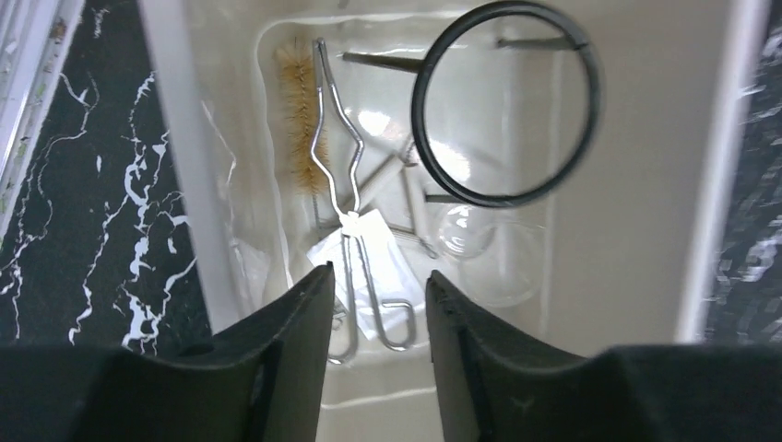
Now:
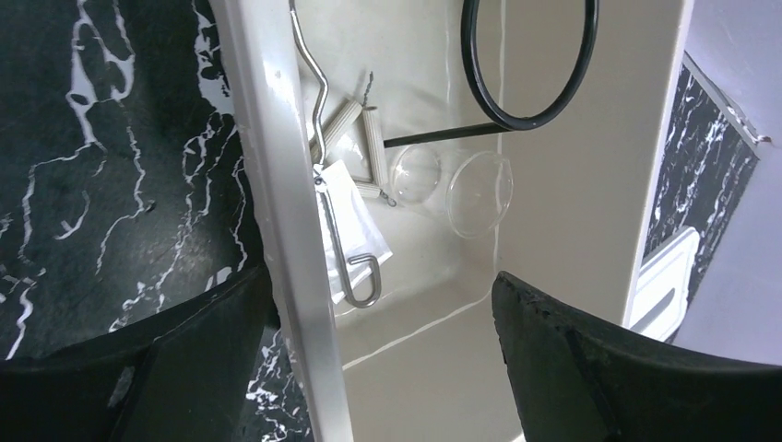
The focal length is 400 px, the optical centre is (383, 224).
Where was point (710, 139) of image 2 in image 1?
out of view
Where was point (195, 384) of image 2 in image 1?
on the gripper
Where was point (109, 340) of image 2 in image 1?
on the gripper
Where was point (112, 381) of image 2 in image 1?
on the gripper
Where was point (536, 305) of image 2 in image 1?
on the gripper
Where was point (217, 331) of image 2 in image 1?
on the gripper
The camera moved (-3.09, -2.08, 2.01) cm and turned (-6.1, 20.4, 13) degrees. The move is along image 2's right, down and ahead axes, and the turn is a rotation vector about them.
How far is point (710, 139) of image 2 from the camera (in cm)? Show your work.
In image 1: out of view, so can't triangulate
Depth ≈ 59.7 cm
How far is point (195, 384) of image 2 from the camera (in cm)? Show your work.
In image 1: it moves with the camera, so can't triangulate
Depth ≈ 9.1 cm
